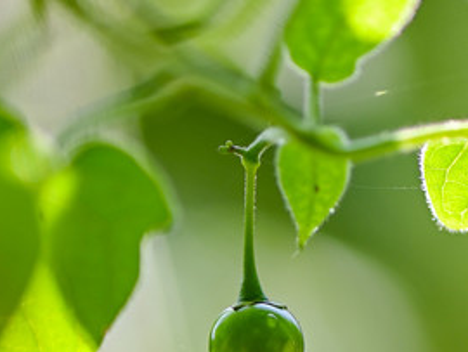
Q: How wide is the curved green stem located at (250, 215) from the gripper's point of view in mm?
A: ~1 millimetre
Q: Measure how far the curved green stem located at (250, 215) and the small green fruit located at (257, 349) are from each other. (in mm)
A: ~11 millimetres
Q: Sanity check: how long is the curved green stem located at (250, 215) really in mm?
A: ~13 millimetres
